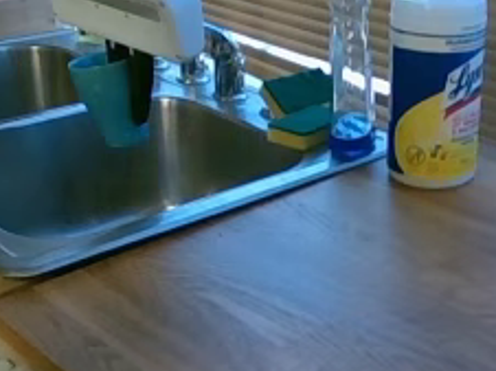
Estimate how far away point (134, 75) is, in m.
0.935
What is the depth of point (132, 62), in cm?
92.7
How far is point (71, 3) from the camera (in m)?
0.927
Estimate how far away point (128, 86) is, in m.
0.951
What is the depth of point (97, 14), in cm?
91.0
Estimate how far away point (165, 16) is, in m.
0.851
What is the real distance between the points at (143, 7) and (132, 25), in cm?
3.0
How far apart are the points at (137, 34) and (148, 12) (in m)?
0.034
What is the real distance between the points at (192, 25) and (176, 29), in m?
0.018
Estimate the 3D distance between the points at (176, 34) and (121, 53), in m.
0.110
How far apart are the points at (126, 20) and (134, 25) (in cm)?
1.3
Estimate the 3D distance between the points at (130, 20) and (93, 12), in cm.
5.8
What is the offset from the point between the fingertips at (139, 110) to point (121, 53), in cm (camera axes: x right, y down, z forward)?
-0.6, -5.0, -4.8
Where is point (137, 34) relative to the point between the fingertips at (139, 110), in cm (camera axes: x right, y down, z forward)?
2.1, -5.8, -8.9
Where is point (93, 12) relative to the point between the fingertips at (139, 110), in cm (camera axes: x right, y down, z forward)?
-3.1, -8.9, -6.5
